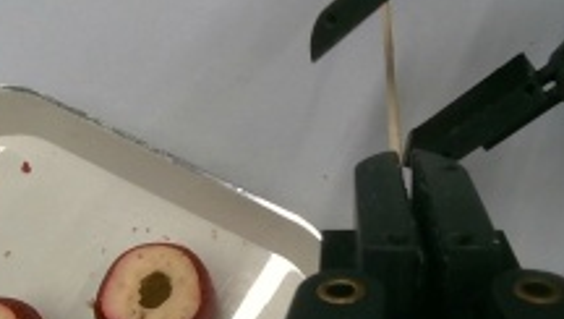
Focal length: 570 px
Prompt: Please report the distance between the lens and the surface at (x=458, y=252). A rough figure will do.
Response: 7 centimeters.

Prompt: depth of the surface at (x=189, y=234)
A rough figure will do.
Response: 18 centimeters.

Prompt: the surface at (x=236, y=14) further from lens than the surface at (x=186, y=152)
Response: Yes.

